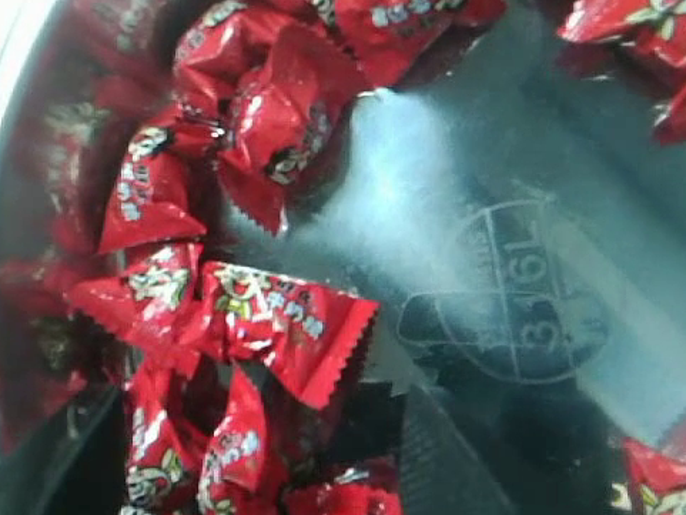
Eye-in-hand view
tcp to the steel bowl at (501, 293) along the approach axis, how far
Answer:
3.4 centimetres.
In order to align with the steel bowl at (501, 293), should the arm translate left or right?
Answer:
Right.
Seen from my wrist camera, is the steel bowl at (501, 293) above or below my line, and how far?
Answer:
Up by 1.1 centimetres.
